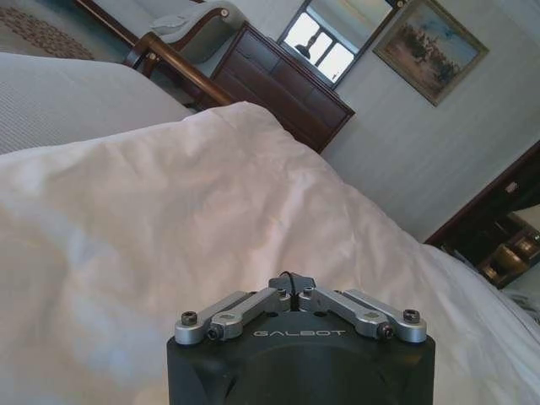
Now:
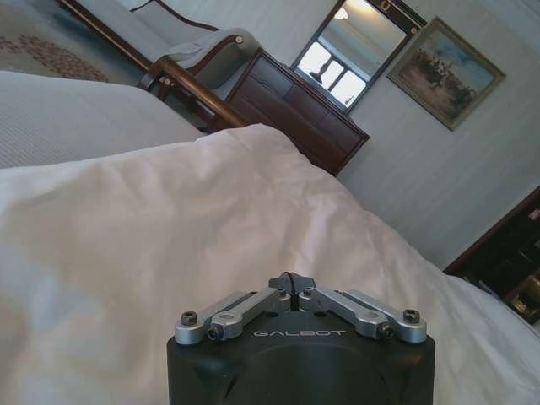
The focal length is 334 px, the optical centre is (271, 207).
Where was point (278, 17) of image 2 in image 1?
out of view
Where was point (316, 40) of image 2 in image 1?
[304, 11]
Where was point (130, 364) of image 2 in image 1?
[139, 292]
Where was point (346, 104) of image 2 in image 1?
[333, 78]
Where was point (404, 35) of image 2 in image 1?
[390, 8]
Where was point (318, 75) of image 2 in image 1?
[306, 48]
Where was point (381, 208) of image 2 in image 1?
[366, 183]
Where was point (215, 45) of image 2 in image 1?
[200, 19]
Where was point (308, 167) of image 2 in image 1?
[291, 143]
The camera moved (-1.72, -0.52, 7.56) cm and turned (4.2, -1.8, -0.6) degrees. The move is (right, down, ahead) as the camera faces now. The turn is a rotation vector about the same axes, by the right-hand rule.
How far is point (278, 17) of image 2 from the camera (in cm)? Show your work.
Match in image 1: out of view, so can't triangulate
Estimated depth ≈ 299.7 cm
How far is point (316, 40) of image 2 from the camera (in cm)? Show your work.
Match in image 1: (304, 11)
Lens distortion: small
Corrected for the turn = (304, 11) rotated by (-4.2, 1.8, 0.6) degrees = (315, 42)
Disparity in y = 42 − 40 = 2 px, too small to triangulate
Estimated depth ≈ 298.9 cm
